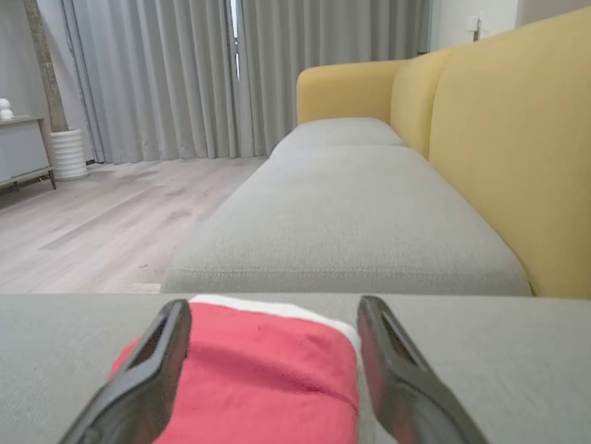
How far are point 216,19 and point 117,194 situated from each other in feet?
5.84

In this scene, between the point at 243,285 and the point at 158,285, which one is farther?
the point at 158,285

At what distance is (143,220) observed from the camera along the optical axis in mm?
2100

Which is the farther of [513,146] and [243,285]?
[513,146]

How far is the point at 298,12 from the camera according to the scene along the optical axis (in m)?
3.49

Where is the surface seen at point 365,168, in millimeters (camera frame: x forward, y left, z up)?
(1129, -181, 136)

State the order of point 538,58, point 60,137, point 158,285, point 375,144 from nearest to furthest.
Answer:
1. point 538,58
2. point 158,285
3. point 375,144
4. point 60,137

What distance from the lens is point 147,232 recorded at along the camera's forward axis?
190.5cm

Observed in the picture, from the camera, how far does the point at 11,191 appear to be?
2.93 meters

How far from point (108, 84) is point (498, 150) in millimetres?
3733

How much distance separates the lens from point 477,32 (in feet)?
7.00

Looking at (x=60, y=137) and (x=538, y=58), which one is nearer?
(x=538, y=58)

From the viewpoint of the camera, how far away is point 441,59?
5.241ft

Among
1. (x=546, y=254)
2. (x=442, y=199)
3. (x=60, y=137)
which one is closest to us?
(x=546, y=254)

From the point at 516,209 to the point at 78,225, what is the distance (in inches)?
78.51

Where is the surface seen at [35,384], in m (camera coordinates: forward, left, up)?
(0.297, 0.202, -0.124)

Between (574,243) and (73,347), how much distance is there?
0.60 meters

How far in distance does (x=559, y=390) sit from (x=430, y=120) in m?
1.44

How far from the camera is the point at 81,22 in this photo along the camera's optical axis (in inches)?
143.64

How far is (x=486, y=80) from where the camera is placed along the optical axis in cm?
98.1

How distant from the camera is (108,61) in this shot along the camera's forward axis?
12.214ft

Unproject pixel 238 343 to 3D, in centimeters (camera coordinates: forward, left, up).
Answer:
(24.8, 3.5, -7.4)

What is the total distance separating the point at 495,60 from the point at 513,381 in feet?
2.74
